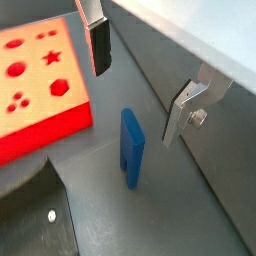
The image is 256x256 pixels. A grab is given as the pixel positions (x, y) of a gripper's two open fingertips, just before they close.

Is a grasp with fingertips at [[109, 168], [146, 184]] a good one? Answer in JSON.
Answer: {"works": false, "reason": "slips"}

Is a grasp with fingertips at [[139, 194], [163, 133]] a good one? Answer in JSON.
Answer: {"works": false, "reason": "slips"}

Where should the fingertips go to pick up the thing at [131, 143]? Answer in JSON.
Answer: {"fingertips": [[114, 173], [143, 120]]}

